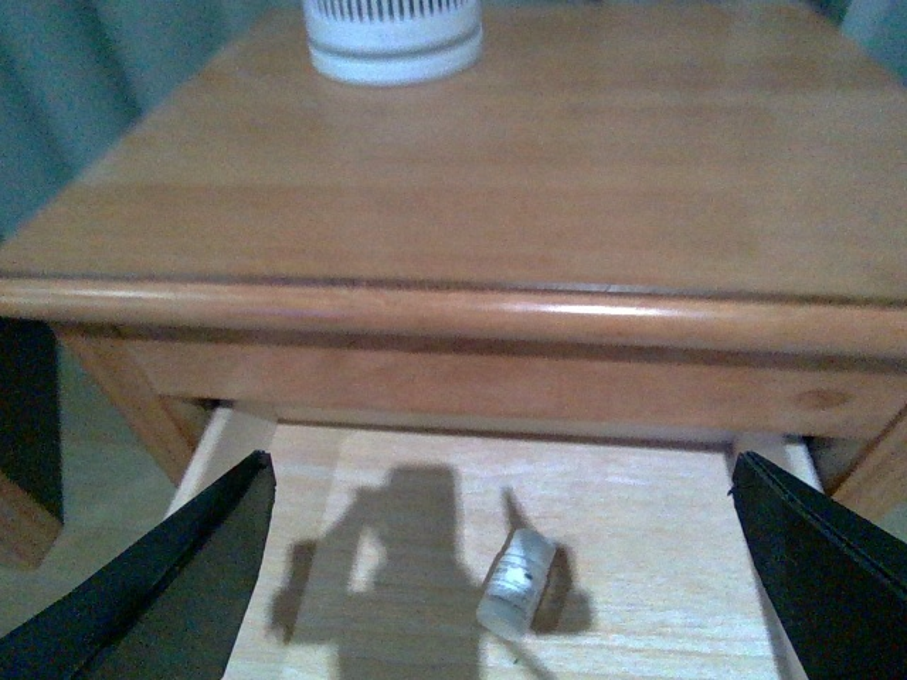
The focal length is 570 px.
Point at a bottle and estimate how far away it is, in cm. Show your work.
Position in the image: (517, 581)
Endpoints: (497, 636), (535, 531)
Size in pixels = sqrt((535 - 497)^2 + (636 - 531)^2) = 112 px
Real size ≈ 6.1 cm
Distance from the camera = focal length * real size / size in pixels = 570 * 6.1 / 112 = 31.0 cm
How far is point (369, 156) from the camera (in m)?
0.312
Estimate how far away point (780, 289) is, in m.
0.218
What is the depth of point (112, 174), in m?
0.315
